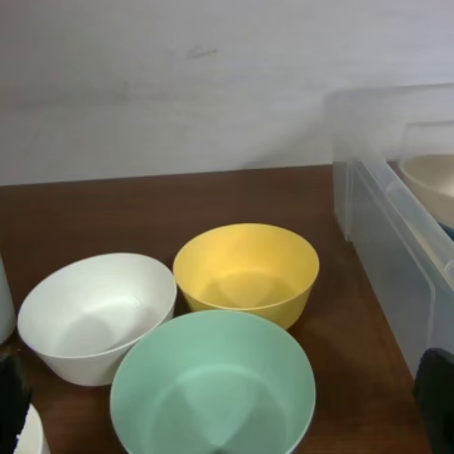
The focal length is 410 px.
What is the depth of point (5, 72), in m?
0.548
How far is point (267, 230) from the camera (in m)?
0.382
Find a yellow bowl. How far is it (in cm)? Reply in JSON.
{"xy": [247, 265], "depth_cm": 39.8}
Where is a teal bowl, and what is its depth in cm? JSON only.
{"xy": [212, 396], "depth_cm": 28.0}
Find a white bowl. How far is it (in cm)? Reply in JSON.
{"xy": [102, 302], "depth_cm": 36.5}
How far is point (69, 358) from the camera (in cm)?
26.3
